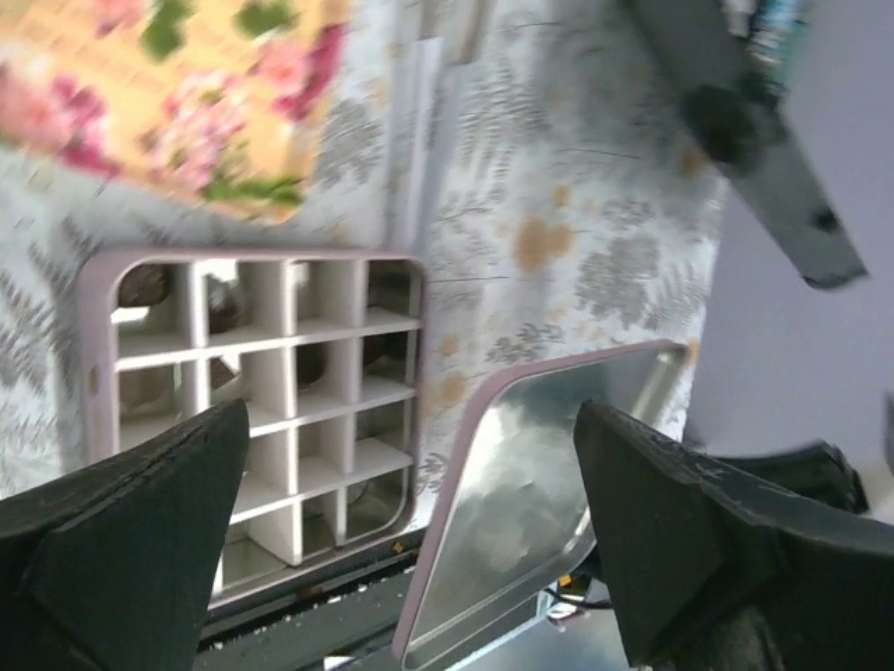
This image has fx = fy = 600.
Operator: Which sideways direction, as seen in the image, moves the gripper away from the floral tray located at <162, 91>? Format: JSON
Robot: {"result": "right"}
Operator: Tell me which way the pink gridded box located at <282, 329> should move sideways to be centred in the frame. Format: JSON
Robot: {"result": "right"}
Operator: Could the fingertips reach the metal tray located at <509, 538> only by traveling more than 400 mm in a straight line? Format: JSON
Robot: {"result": false}
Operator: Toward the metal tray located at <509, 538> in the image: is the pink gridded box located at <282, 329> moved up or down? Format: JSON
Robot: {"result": "down"}
